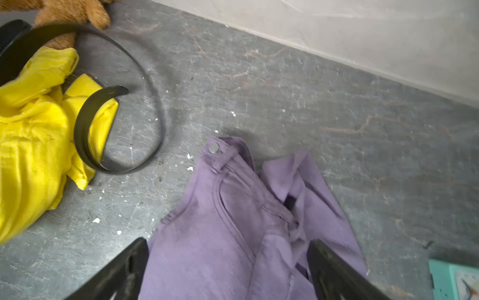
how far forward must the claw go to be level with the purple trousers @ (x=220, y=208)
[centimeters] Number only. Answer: 13
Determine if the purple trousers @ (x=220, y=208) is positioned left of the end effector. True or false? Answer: true
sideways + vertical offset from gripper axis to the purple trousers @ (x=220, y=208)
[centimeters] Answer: left 2, then down 10
